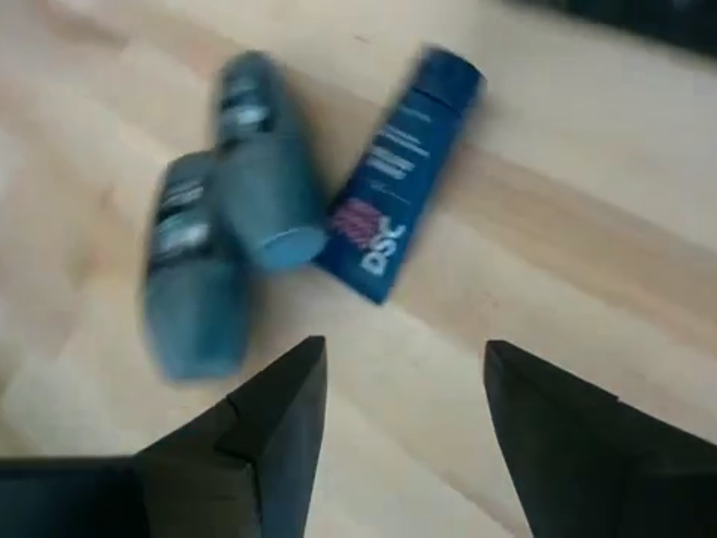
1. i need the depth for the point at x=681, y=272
Roughly 17.7 cm
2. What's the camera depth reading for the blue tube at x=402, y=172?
Roughly 19.8 cm
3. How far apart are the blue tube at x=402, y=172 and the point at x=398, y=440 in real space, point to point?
Roughly 11.1 cm
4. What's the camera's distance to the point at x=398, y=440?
Roughly 20.2 cm
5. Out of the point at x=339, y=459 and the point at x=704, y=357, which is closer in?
The point at x=704, y=357
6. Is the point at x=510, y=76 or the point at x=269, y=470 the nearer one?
The point at x=269, y=470
